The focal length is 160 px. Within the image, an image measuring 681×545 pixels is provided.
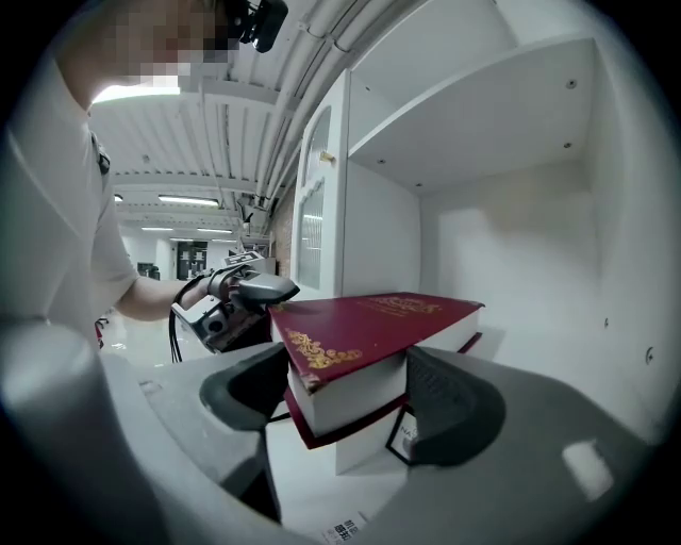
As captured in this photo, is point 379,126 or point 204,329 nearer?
point 204,329

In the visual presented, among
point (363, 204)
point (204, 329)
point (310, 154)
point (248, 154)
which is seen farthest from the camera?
point (248, 154)

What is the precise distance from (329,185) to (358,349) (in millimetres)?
289

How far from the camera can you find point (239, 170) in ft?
7.30

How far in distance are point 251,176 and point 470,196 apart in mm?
3271

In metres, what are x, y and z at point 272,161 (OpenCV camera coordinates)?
(-0.837, -1.275, 1.591)

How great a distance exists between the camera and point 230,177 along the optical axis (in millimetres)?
2349

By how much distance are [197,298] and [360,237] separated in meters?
0.27

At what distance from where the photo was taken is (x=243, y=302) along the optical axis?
0.573 feet

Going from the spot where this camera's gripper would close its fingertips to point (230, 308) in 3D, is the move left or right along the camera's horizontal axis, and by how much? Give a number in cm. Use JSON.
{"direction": "left", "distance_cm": 13.8}

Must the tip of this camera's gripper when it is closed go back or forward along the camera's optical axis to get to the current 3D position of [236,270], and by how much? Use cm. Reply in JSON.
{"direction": "forward", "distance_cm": 8.9}

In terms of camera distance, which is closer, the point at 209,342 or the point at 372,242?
the point at 209,342

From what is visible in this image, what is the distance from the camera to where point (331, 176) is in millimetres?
280

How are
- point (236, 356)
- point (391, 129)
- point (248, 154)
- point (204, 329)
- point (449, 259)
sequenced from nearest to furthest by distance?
point (236, 356), point (204, 329), point (391, 129), point (449, 259), point (248, 154)

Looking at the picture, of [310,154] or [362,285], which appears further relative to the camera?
[310,154]

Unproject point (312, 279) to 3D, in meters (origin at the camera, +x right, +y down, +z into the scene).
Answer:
(-0.074, 0.021, 0.367)

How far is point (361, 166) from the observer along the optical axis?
284 millimetres

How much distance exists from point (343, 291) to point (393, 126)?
0.880 feet

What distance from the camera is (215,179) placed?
2096 millimetres

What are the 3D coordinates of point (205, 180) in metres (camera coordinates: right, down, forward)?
(-2.428, -1.574, 2.096)

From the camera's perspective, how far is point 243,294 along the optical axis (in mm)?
167

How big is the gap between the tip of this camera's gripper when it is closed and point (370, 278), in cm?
20.6

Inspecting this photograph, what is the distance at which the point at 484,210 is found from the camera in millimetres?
263

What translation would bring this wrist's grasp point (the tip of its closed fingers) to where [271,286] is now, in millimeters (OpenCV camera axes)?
(-66, -36, 48)

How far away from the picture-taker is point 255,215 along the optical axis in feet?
10.49

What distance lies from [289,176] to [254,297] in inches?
96.13

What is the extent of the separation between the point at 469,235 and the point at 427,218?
4.67 inches
